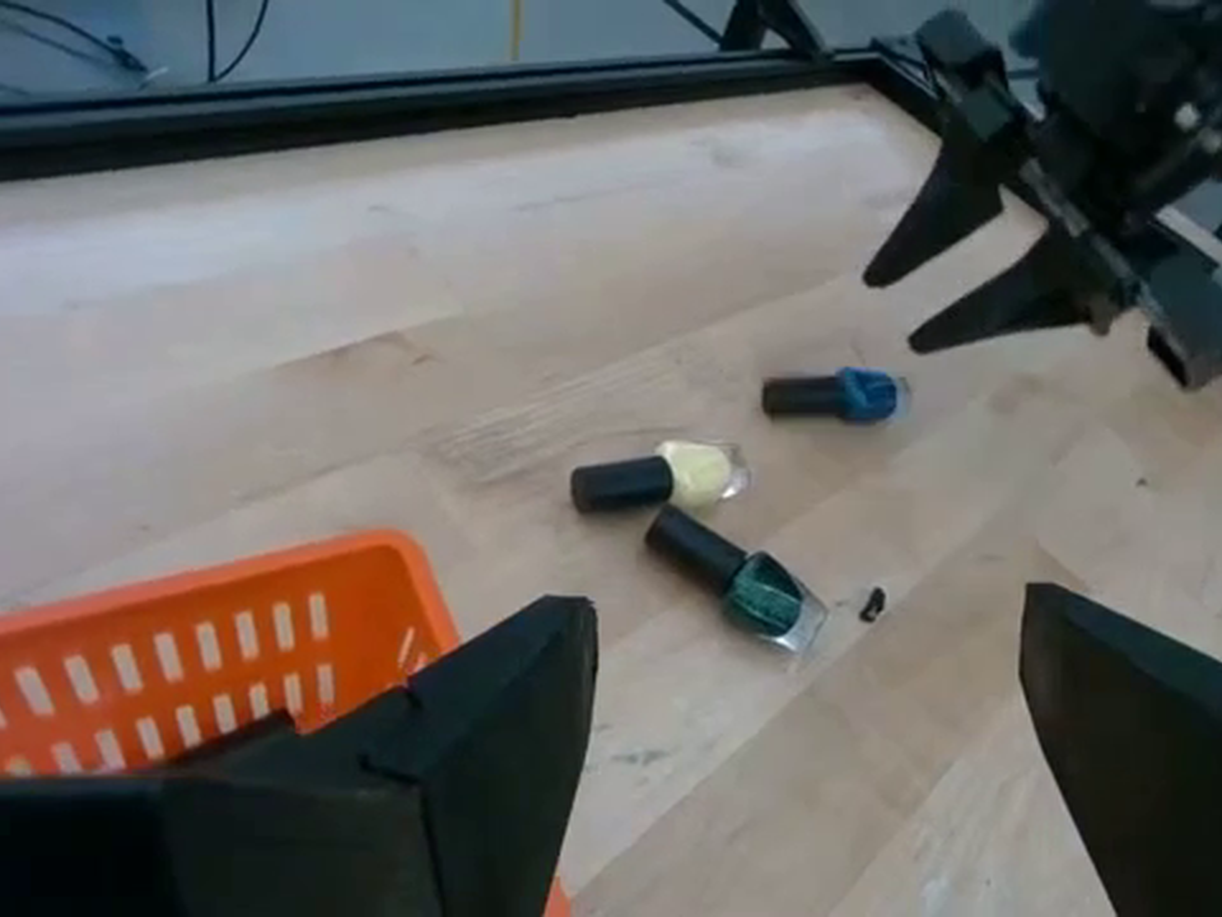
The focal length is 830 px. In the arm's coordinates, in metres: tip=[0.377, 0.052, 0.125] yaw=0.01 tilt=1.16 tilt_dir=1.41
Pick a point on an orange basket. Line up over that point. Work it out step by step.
Orange basket: at (80, 686)
Spot straight below the gripper: (569, 902)
Offset right in the picture ≈ -0.107 m
Offset up in the picture ≈ 0.016 m
Picture right, in the arm's axes = (cos(yaw), sin(yaw)) = (cos(0.01), sin(0.01)) = (1.000, 0.010)
Picture up, in the arm's axes = (-sin(yaw), cos(yaw)) = (-0.010, 1.000)
Move = offset right × picture right + offset up × picture up = -0.107 × (1.000, 0.010) + 0.016 × (-0.010, 1.000) = (-0.107, 0.015) m
New position = tip + move = (0.377, 0.052) + (-0.107, 0.015) = (0.270, 0.067) m
Length of the move = √((-0.107)² + 0.015²) = 0.108 m
Lined up before the move (within 0.02 m)? 0.108 ≥ 0.02, so no
